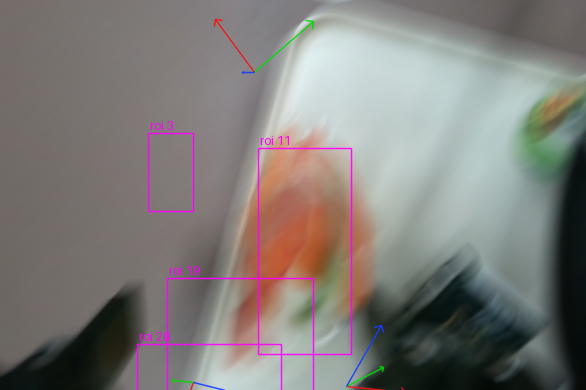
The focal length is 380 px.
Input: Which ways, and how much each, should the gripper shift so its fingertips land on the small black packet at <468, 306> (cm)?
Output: Travel 11.2 cm to the right, 2.8 cm down and 4.2 cm forward.
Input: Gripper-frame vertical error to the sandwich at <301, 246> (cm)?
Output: I'd say 2.3 cm up.
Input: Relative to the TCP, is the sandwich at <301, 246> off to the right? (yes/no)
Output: Yes.
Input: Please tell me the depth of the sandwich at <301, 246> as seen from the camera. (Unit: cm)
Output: Roughly 14.4 cm.
